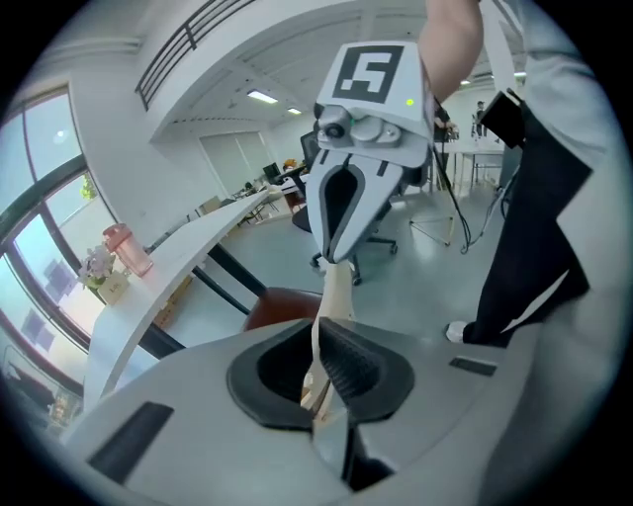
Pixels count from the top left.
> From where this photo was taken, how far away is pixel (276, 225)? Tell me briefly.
About 89.8in.
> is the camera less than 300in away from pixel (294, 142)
yes
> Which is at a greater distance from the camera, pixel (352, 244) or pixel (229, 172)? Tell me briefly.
Pixel (229, 172) is the farther one.
